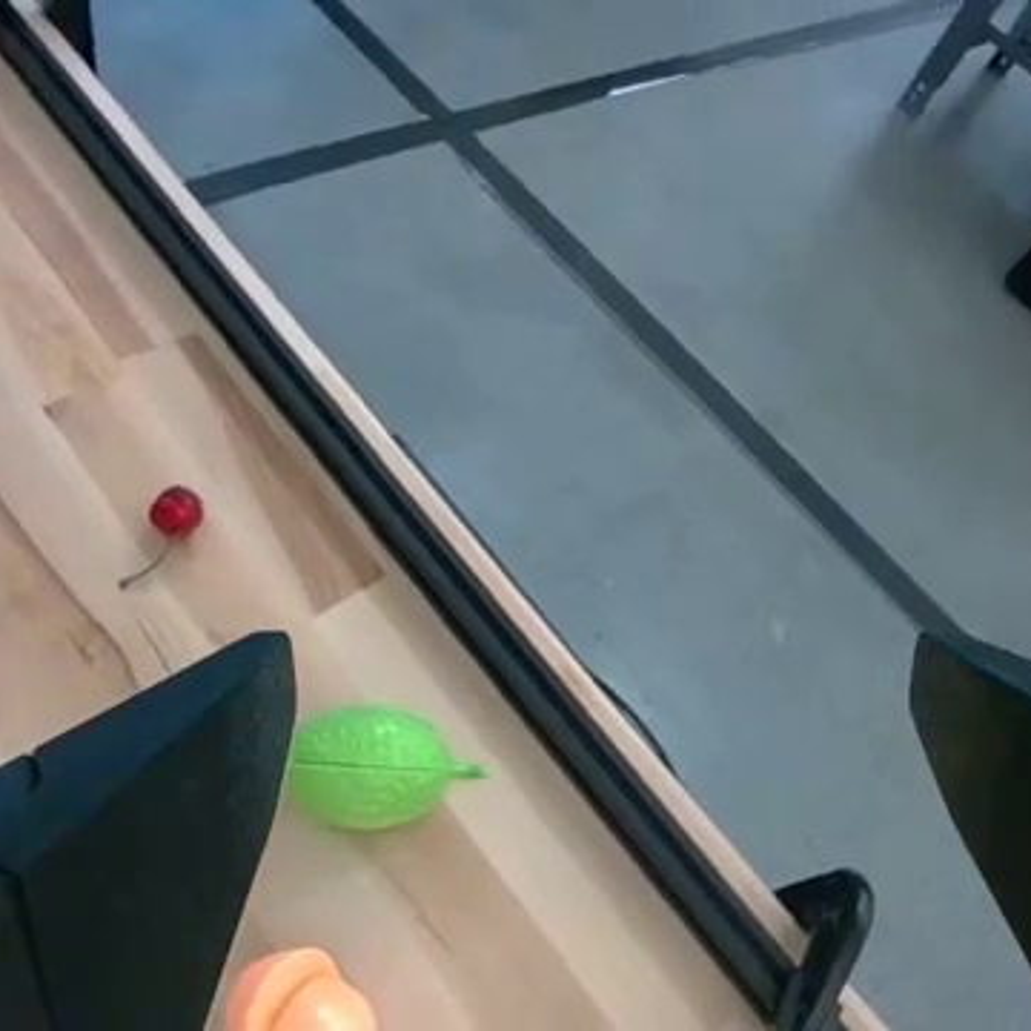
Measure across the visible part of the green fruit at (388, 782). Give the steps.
Actual span ≈ 4.6 cm
Edge pixels: (388, 705), (388, 826)
Span in the image = 826 − 705 = 121 px
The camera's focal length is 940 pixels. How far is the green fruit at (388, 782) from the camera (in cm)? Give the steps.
Distance from the camera = focal length × actual span / span in the image = 940 × 4.6 / 121 = 35.7 cm
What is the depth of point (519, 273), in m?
1.869
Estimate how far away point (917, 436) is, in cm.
198.5
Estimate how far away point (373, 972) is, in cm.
36.1
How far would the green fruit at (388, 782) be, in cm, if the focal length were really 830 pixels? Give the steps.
Distance from the camera = focal length × actual span / span in the image = 830 × 4.6 / 121 = 31.6 cm
